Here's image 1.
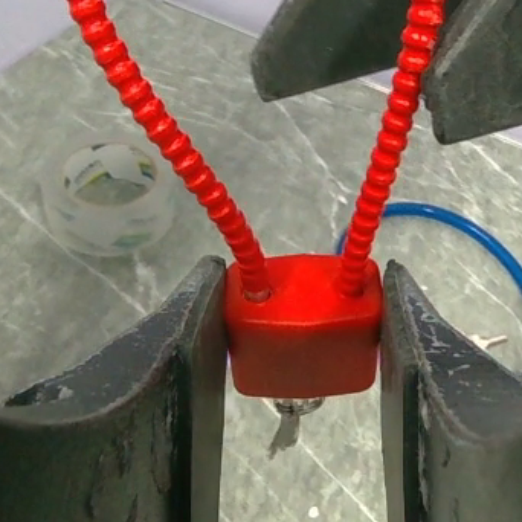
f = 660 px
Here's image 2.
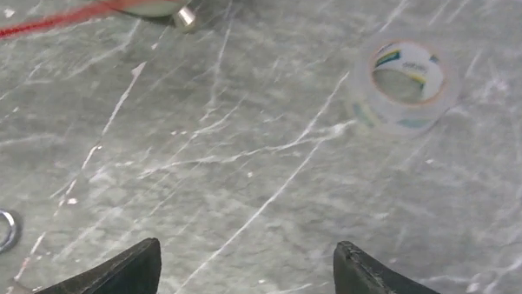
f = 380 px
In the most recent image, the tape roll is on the right.
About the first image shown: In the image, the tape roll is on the left.
